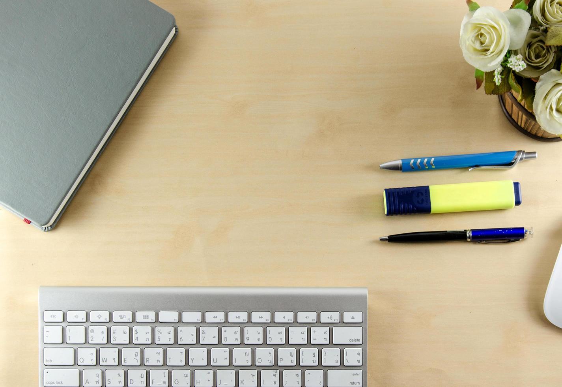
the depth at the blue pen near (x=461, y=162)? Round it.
47 centimetres.
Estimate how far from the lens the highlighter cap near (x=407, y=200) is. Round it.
47 centimetres.
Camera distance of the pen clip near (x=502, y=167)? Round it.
48 centimetres.
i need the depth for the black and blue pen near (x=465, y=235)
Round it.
47 centimetres.
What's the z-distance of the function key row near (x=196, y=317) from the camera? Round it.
46 centimetres.
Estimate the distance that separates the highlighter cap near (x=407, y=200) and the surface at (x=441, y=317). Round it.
11 centimetres.
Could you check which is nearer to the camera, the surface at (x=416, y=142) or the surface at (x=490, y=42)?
The surface at (x=490, y=42).
